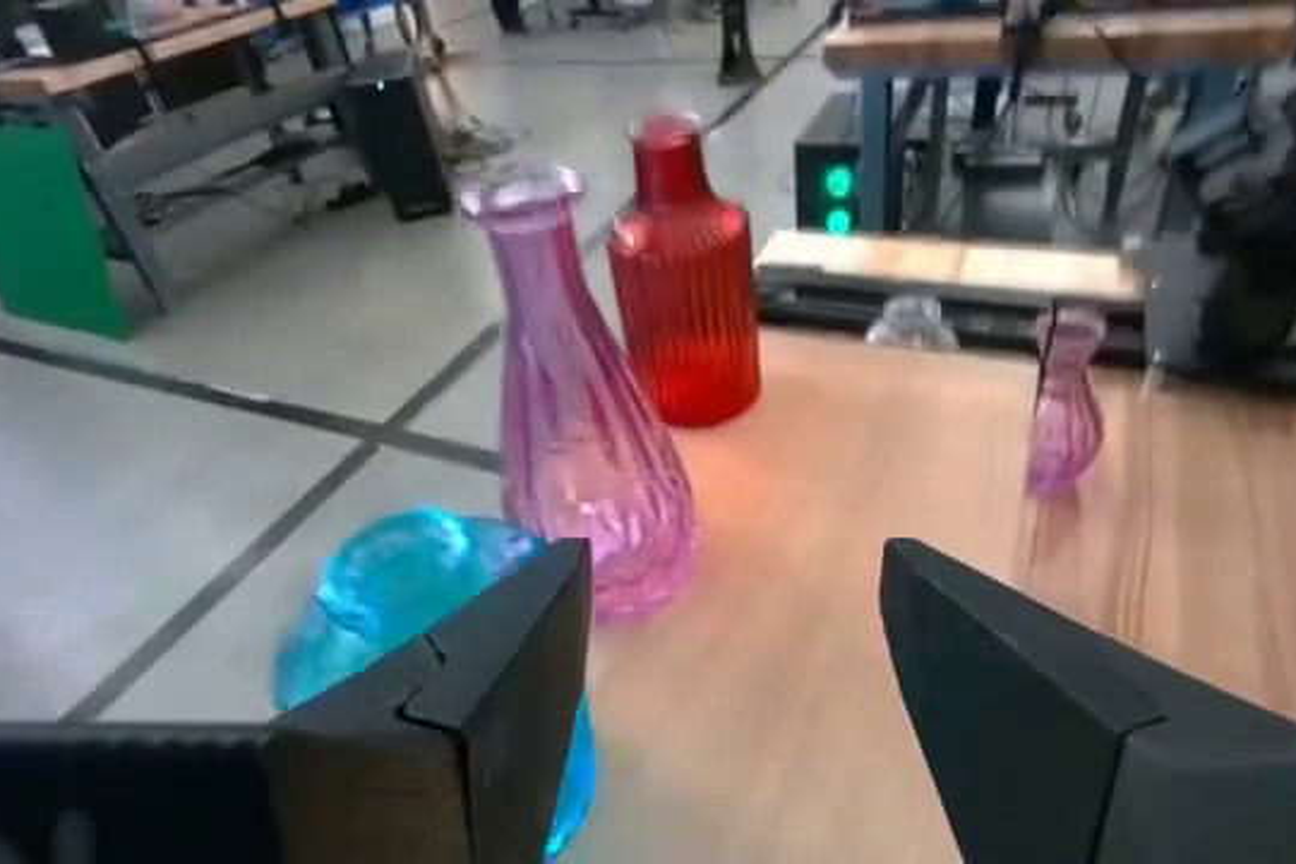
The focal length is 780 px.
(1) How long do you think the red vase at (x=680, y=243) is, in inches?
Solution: 5.0 in or so.
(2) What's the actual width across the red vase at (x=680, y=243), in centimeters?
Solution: Looks like 5.7 cm.
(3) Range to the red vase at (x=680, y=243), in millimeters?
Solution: About 303 mm from the camera.
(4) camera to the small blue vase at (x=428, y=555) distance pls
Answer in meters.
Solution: 0.173 m or so.
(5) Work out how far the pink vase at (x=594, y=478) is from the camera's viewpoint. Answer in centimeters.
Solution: The depth is 25.2 cm.
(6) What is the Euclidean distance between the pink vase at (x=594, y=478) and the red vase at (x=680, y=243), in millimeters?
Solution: Around 107 mm, point to point.
